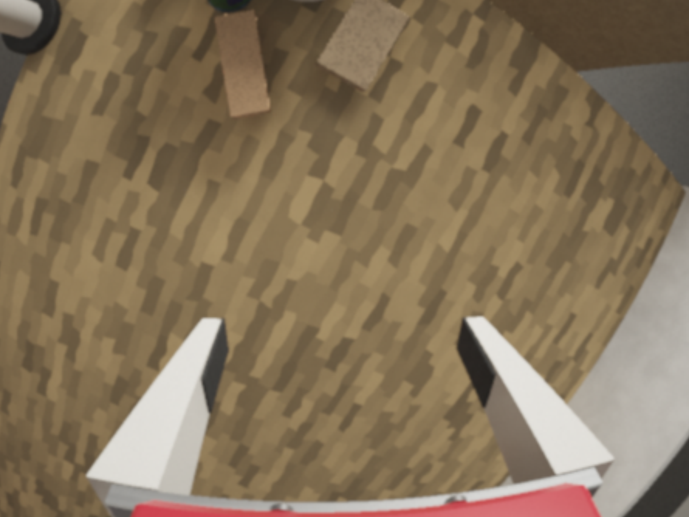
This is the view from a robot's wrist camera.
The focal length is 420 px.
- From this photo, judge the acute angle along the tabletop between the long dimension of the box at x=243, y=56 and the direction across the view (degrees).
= 82
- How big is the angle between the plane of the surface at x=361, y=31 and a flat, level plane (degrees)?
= 0
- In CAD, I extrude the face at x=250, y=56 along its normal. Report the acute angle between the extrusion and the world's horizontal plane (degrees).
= 90
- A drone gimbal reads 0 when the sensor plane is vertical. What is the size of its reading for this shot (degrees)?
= 71
